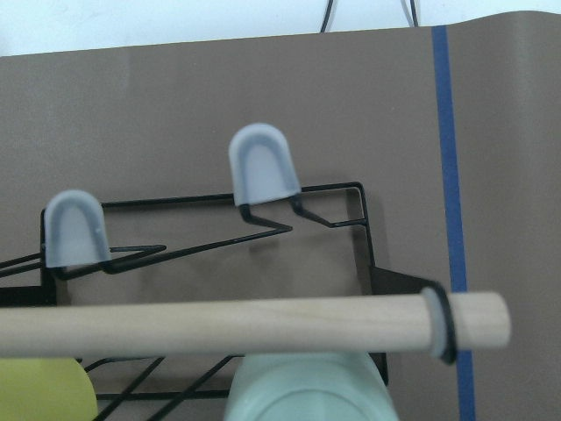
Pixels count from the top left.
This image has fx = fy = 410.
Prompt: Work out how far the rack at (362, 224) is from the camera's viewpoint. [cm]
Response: 27.7

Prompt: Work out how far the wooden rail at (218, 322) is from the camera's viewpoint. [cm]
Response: 10.0

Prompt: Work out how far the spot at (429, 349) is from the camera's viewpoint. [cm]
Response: 9.7

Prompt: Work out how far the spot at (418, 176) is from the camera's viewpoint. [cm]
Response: 28.0

